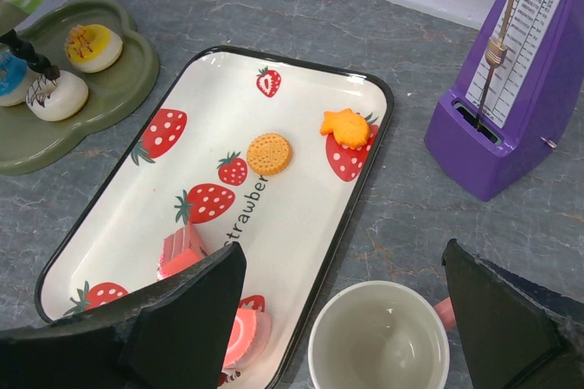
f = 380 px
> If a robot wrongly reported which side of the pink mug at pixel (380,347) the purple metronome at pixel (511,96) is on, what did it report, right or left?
left
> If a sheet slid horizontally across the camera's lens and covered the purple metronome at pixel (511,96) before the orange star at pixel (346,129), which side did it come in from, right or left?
right
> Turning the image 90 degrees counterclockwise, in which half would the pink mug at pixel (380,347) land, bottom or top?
top
